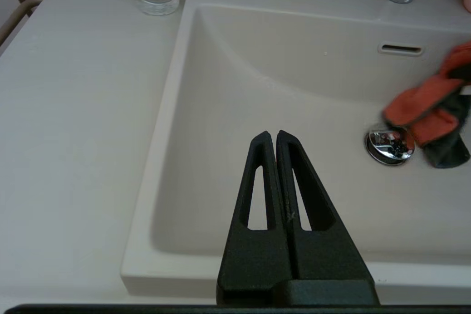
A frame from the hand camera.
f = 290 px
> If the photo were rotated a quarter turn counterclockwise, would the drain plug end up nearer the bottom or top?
top
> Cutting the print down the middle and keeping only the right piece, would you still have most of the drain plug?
yes
